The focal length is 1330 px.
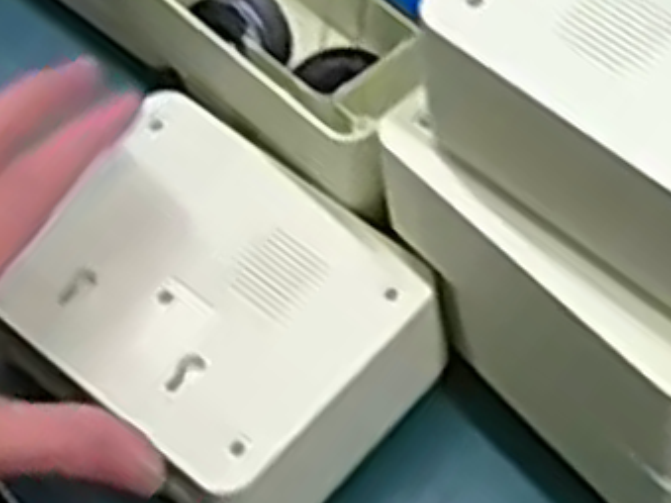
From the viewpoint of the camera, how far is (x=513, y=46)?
0.355 m

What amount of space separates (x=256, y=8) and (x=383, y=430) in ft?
0.525

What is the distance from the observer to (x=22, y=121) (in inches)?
17.72

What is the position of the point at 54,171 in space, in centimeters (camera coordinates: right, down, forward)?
(-8.7, -2.6, 43.7)

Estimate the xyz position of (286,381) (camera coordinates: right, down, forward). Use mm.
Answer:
(-15, 41, 433)

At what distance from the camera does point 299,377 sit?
0.433m

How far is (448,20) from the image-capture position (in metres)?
0.363

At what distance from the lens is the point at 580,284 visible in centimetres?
38.2

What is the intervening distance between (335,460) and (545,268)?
0.116 metres

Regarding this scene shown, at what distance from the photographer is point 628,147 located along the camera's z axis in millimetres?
331

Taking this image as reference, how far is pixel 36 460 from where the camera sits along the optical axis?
1.350 ft

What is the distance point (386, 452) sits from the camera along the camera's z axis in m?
0.477

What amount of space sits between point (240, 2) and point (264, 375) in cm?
14.2

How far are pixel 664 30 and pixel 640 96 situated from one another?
2.4 centimetres

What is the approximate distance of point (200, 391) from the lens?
17.22 inches

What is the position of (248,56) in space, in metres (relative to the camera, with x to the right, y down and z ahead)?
(-0.030, -0.068, 0.474)
